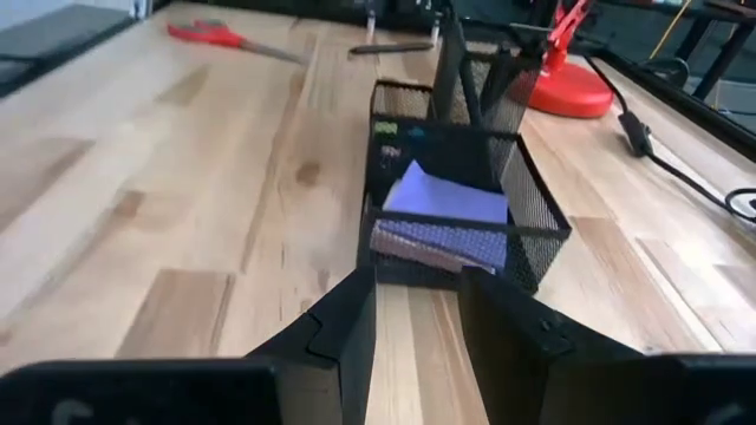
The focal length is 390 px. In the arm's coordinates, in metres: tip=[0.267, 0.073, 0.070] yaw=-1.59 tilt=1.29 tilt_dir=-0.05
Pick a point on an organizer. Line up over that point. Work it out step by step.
Organizer: pixel (418, 247)
Going straight down, the gripper lands at: (388, 417)
Error right in the picture ≈ 0.014 m
Error up in the picture ≈ 0.080 m
Picture right, in the arm's axes = (cos(yaw), sin(yaw)) = (cos(-1.59), sin(-1.59)) = (-0.019, -1.000)
Picture up, in the arm's axes = (-sin(yaw), cos(yaw)) = (1.000, -0.019)
Move = error right * picture right + error up * picture up = 0.014 * (-0.019, -1.000) + 0.080 * (1.000, -0.019) = (0.080, -0.016) m
Goal = tip + move = (0.267, 0.073) + (0.080, -0.016) = (0.347, 0.057) m
Distance to move = sqrt(0.080^2 + (-0.016)^2) = 0.082 m
Lined up already (within 0.02 m)? 0.082 >= 0.02, so no
